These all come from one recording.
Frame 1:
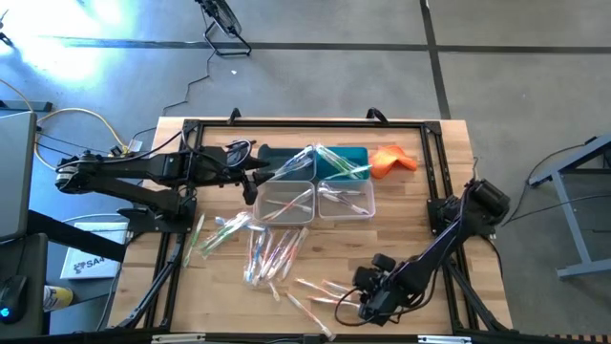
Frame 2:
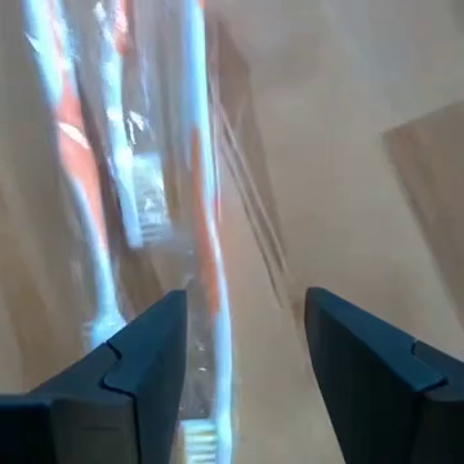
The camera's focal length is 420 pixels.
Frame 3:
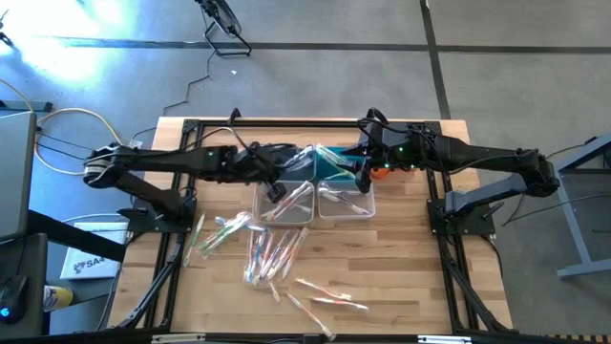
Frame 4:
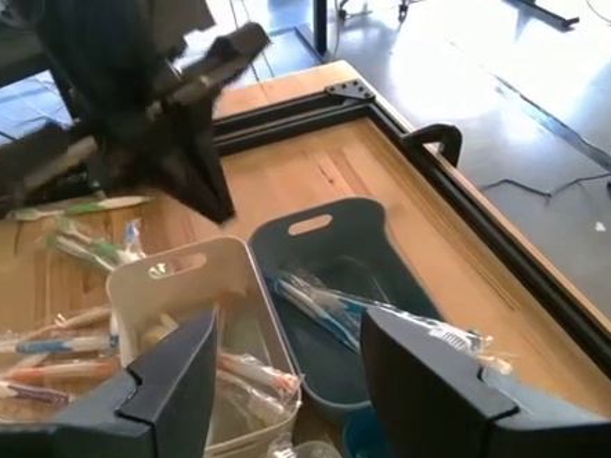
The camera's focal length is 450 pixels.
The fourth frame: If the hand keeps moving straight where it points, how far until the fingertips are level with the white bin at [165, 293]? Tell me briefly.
About 12.4 inches.
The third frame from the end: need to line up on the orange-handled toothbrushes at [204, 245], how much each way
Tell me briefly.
0.5 inches to the left and 0.0 inches up, roughly.
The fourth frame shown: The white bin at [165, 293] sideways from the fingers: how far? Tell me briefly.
My estimate is 4.0 inches to the left.
